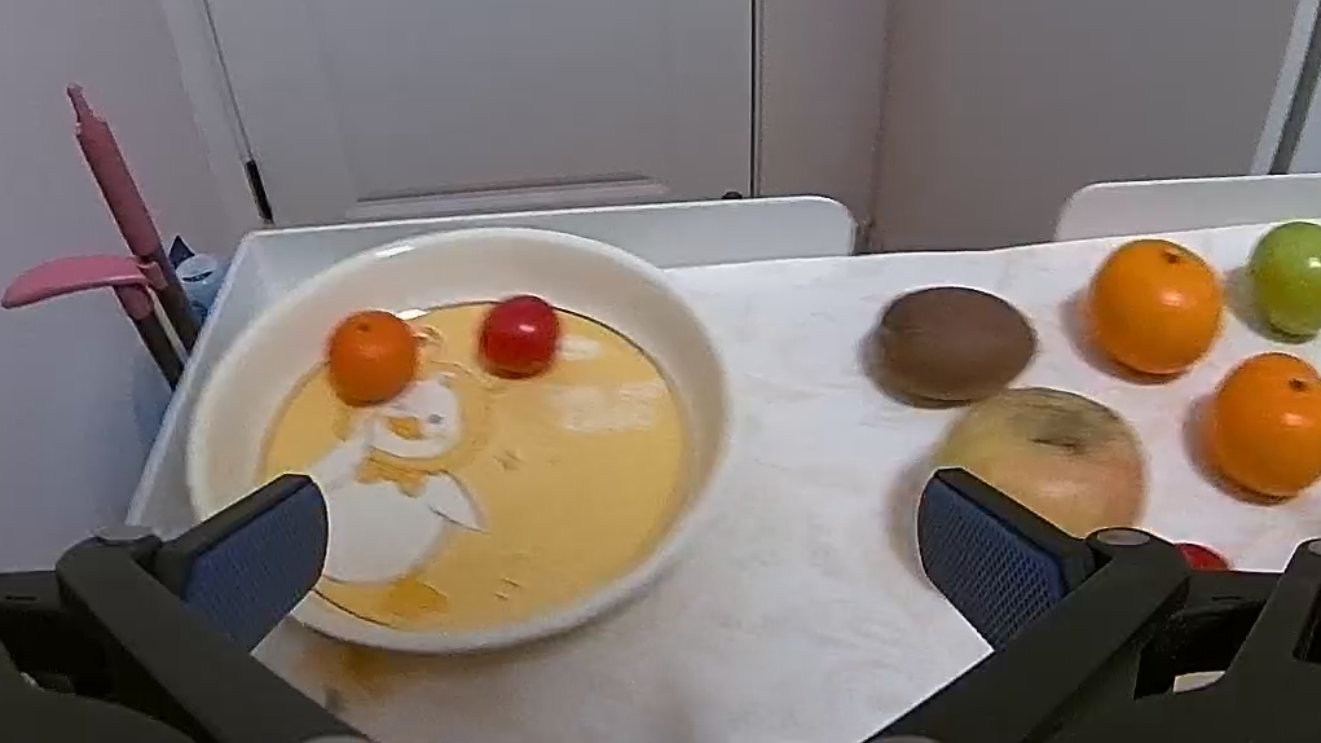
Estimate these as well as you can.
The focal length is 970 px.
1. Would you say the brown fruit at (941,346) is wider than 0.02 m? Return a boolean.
True
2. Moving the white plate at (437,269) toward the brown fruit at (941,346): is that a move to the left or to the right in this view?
Right
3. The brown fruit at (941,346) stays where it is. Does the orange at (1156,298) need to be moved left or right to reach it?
Left
